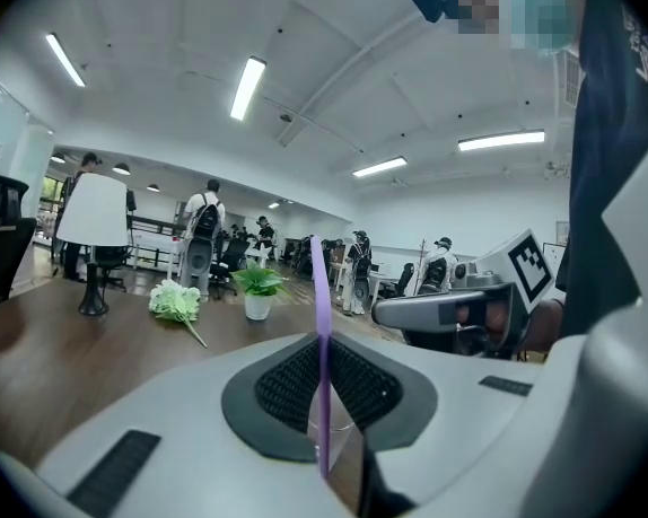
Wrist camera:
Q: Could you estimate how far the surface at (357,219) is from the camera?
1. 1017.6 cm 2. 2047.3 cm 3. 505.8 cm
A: 3
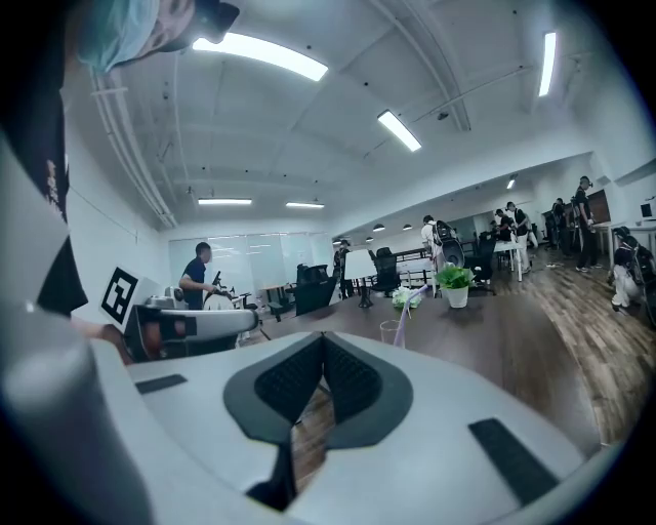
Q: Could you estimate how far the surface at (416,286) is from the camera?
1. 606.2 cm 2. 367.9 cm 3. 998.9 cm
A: 2
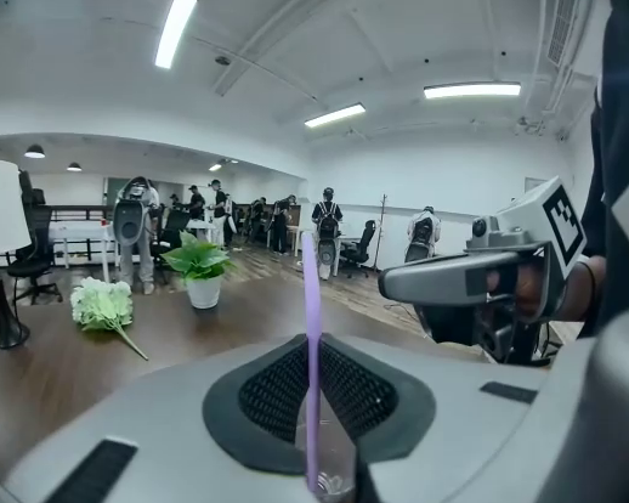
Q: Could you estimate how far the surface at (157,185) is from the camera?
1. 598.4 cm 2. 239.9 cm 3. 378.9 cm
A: 3
